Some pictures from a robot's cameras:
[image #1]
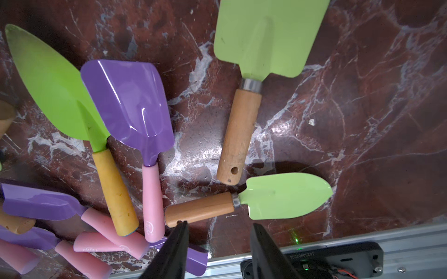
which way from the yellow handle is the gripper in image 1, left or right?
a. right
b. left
a
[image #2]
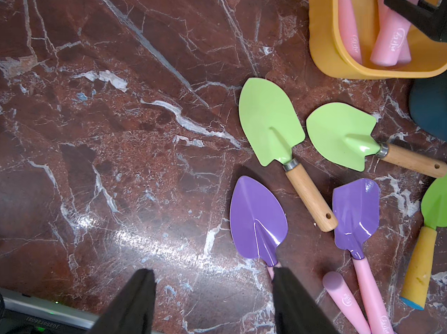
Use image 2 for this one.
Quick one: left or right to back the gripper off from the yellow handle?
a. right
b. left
b
